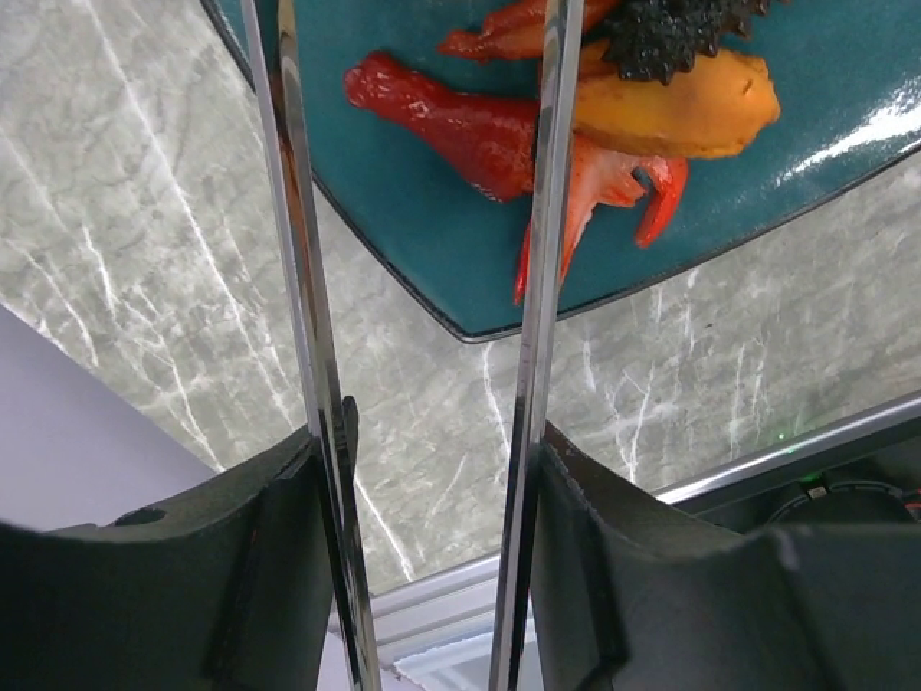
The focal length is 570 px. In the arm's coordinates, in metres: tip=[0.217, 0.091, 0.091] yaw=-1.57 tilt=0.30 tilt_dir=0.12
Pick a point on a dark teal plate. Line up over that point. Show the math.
Dark teal plate: pixel (842, 58)
Where the gripper would land: (450, 303)
Offset right in the picture ≈ 0.112 m
Offset up in the picture ≈ 0.079 m
Picture right, in the arm's axes = (cos(yaw), sin(yaw)) = (cos(-1.57), sin(-1.57)) = (0.001, -1.000)
Picture up, in the arm's axes = (-sin(yaw), cos(yaw)) = (1.000, 0.001)
Move = offset right × picture right + offset up × picture up = 0.112 × (0.001, -1.000) + 0.079 × (1.000, 0.001) = (0.079, -0.112) m
Target = tip + move = (0.217, 0.091) + (0.079, -0.112) = (0.296, -0.021) m
Distance to move = √(0.079² + (-0.112)²) = 0.137 m
Lined up to begin with (within 0.02 m)? 0.137 ≥ 0.02, so no
